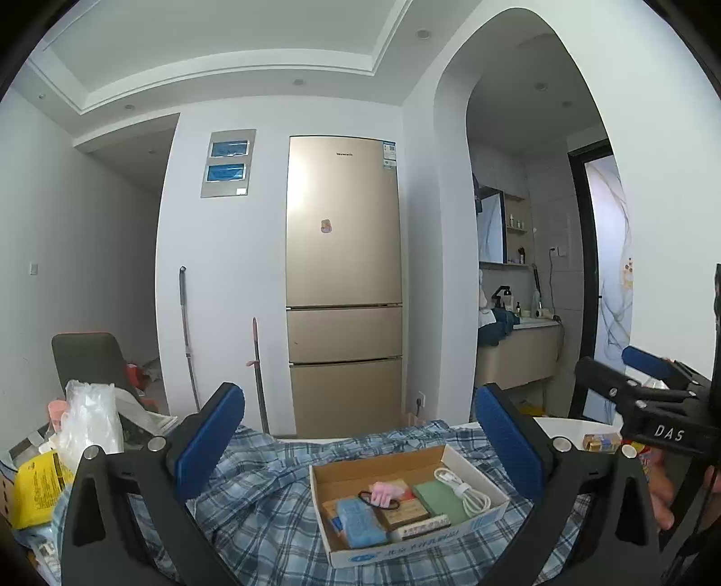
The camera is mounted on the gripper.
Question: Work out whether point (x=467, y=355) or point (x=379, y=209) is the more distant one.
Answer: Point (x=467, y=355).

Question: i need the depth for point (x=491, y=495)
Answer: About 0.29m.

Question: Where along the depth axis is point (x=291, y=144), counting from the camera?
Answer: About 1.11m.

